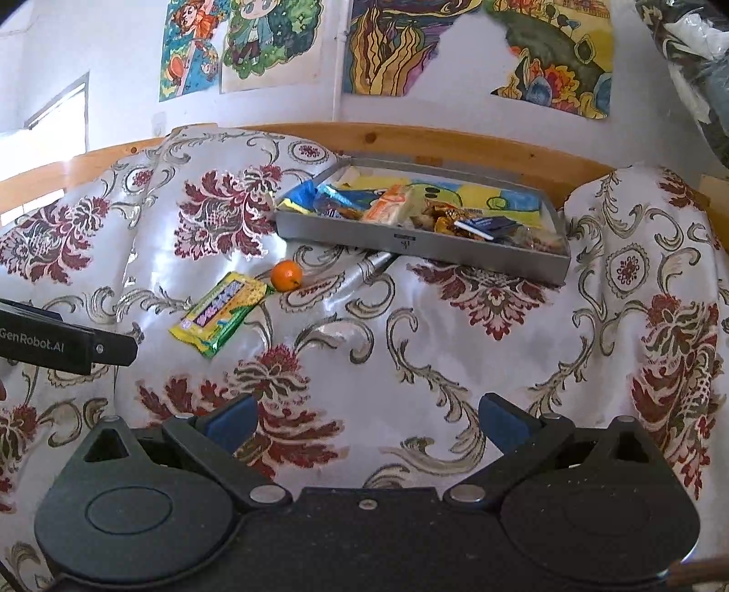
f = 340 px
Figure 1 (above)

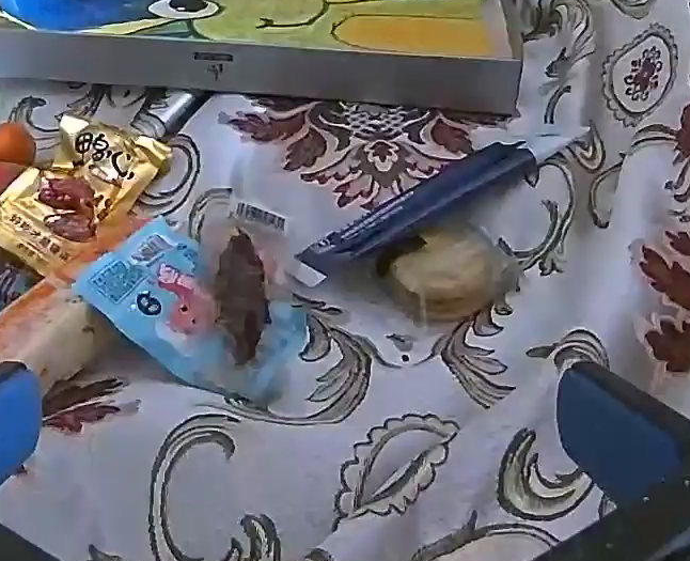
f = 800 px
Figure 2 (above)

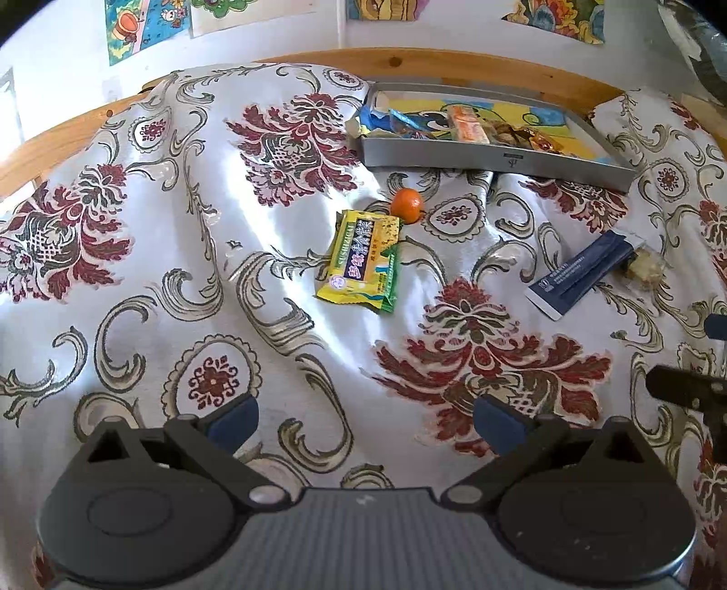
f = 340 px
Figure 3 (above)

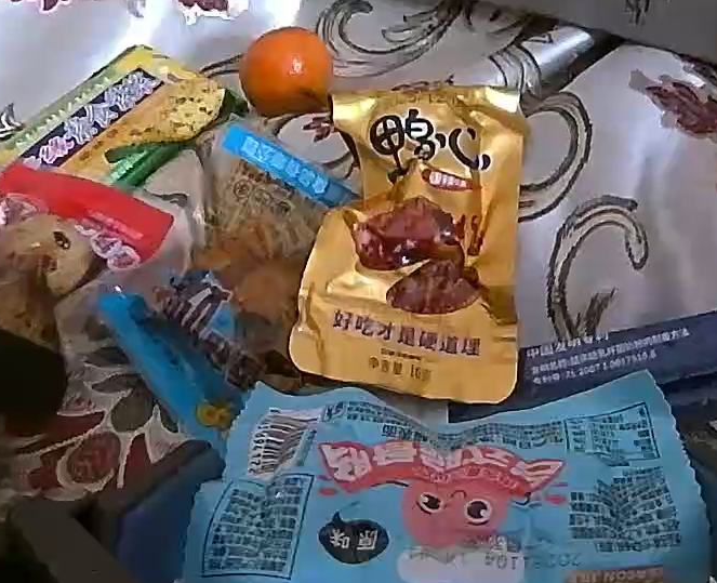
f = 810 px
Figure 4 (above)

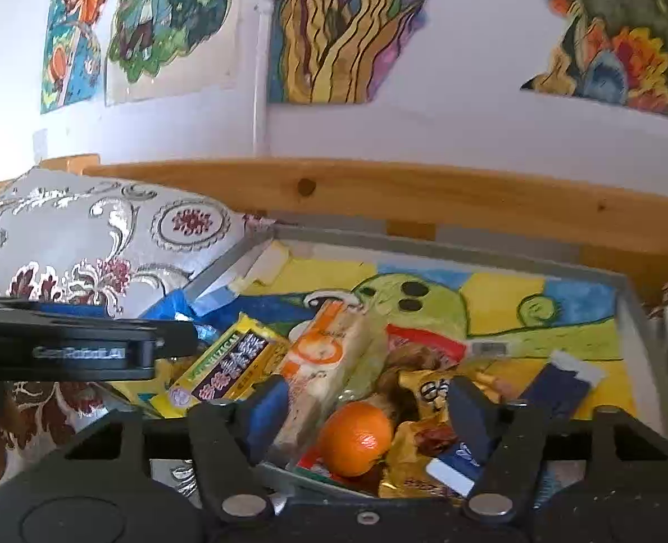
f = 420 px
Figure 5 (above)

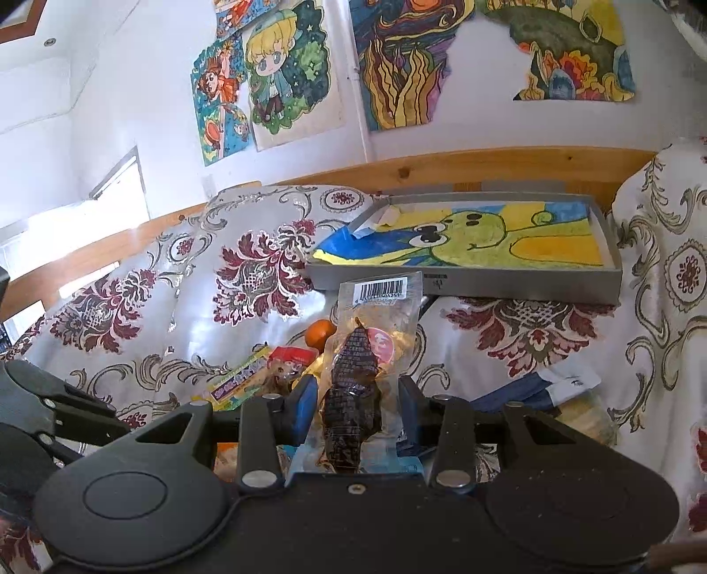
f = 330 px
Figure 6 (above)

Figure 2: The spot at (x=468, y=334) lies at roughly 36 cm from the camera.
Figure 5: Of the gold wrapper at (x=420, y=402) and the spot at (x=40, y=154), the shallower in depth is the gold wrapper at (x=420, y=402).
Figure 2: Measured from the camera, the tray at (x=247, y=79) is 46 cm away.
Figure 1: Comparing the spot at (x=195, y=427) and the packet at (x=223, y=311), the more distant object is the packet at (x=223, y=311).
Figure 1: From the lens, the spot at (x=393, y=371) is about 29 cm away.
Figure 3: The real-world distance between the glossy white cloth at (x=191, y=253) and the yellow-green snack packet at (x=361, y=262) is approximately 14 cm.
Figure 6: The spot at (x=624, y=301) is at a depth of 23 cm.
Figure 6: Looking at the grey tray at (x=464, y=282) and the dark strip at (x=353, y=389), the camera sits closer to the dark strip.
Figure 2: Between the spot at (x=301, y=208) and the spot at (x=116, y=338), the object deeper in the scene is the spot at (x=301, y=208).
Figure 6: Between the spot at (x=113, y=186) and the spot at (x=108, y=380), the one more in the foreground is the spot at (x=108, y=380).
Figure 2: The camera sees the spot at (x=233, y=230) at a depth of 40 cm.
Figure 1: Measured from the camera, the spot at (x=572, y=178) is 47 cm away.
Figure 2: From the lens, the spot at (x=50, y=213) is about 38 cm away.
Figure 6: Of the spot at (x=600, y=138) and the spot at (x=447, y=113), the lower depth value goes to the spot at (x=600, y=138).
